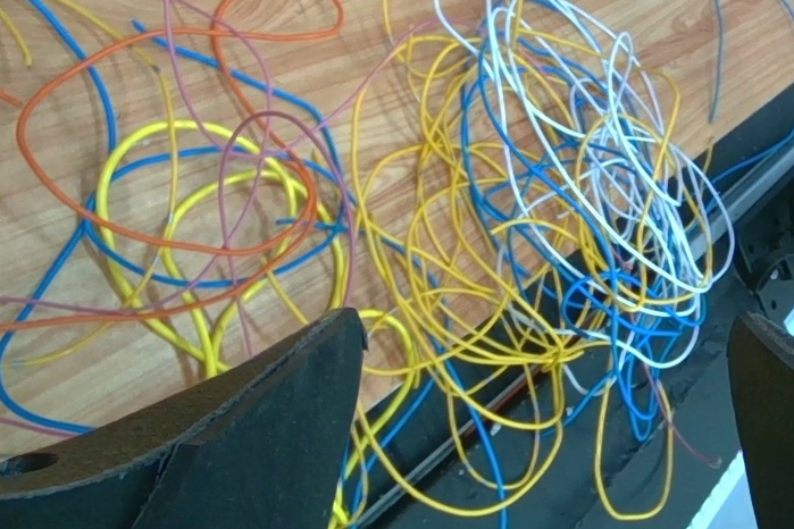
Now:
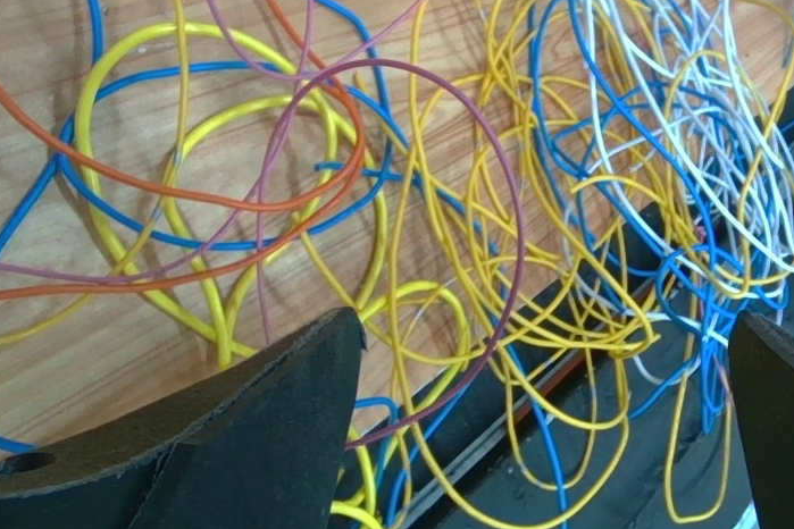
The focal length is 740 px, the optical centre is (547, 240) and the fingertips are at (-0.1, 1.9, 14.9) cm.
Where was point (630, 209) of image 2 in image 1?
[547, 246]
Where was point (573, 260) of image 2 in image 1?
[504, 291]
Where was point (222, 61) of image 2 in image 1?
[203, 148]
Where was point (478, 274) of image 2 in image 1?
[417, 303]
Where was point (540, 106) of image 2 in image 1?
[471, 168]
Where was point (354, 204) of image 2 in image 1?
[313, 250]
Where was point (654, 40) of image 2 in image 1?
[569, 109]
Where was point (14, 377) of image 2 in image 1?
[54, 386]
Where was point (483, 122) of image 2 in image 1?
[423, 183]
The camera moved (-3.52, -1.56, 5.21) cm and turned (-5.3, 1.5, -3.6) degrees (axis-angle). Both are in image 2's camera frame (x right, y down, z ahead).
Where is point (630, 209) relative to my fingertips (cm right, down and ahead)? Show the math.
Match in image 1: (547, 246)
Lens distortion: small
Corrected for the turn = (547, 246) rotated by (5.3, -1.5, 3.6) degrees = (529, 177)
Disparity in x = 529 - 630 = -101 px
Pixels from centre = 529 - 547 = -18 px
Depth = (focal length * move right - pixels from centre * move ahead) / disparity = (740 * (-3.52) - (-18) * 5.21) / (-101) = (-2604.8 - (-93.78)) / (-101) = -2511.02 / (-101) = 24.9 cm
Right of the camera = (x - centre x) * depth / focal length = (630 - 547) * 24.9 / 740 = 2.8 cm
Down from the camera = (y - centre y) * depth / focal length = (209 - 240) * 24.9 / 740 = -1.0 cm
From the fingertips = (right, down, depth) - fingertips = (2.8, -1.0, 24.9) - (-0.1, 1.9, 14.9) = (2.9, -2.9, 10.0) cm
If I closed now, would that point be between the fingertips? no
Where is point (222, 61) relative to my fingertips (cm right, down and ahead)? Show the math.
Match in image 1: (203, 148)
Lens distortion: small
Corrected for the turn = (203, 148) rotated by (5.3, -1.5, 3.6) degrees = (182, 53)
Disparity in x = 182 - 222 = -40 px
Pixels from centre = 182 - 547 = -365 px
Depth = (focal length * move right - pixels from centre * move ahead) / disparity = (740 * (-3.52) - (-365) * 5.21) / (-40) = (-2604.8 - (-1901.65)) / (-40) = -703.15 / (-40) = 17.6 cm
Right of the camera = (x - centre x) * depth / focal length = (222 - 547) * 17.6 / 740 = -7.7 cm
Down from the camera = (y - centre y) * depth / focal length = (61 - 240) * 17.6 / 740 = -4.3 cm
From the fingertips = (right, down, depth) - fingertips = (-7.7, -4.3, 17.6) - (-0.1, 1.9, 14.9) = (-7.6, -6.2, 2.7) cm
If I closed now, would that point be between the fingertips? no
